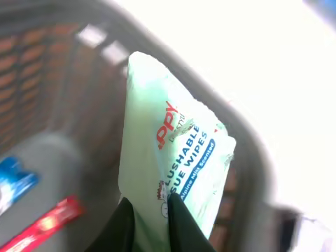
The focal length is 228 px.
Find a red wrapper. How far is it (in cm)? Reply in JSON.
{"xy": [41, 227], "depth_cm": 31.1}
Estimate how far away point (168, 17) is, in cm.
50.5
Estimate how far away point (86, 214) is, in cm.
35.1
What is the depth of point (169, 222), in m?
0.069
